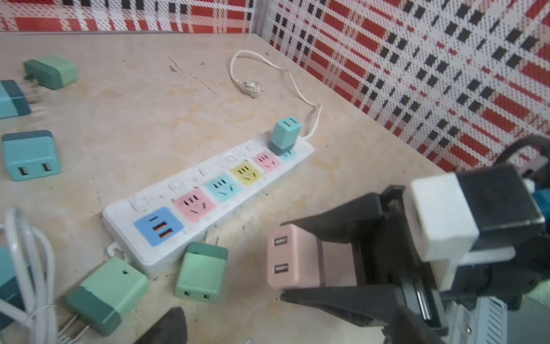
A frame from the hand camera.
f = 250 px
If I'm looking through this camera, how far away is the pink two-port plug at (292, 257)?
around 16.8 centimeters
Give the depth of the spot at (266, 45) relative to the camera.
around 78.5 centimeters
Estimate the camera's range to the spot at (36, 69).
around 37.4 centimeters
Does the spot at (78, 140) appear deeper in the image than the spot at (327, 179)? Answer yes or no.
no
